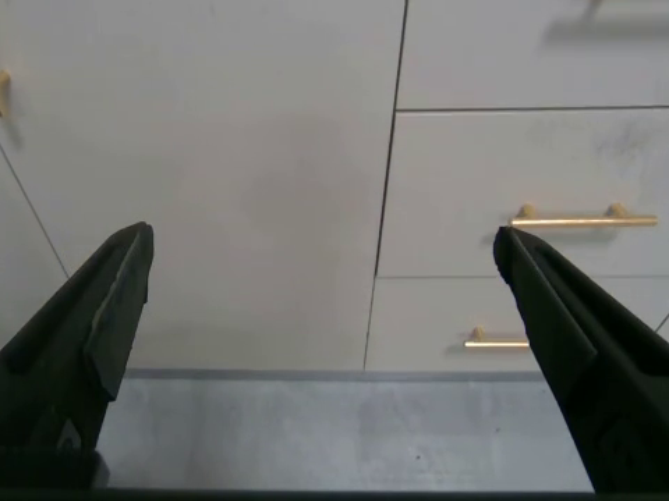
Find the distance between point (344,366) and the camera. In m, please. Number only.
0.622
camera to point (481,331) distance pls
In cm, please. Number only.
57.0
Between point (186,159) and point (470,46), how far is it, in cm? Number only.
24.6
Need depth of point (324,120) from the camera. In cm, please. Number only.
36.9
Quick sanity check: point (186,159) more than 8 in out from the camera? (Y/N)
Y
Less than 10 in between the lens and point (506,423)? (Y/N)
N
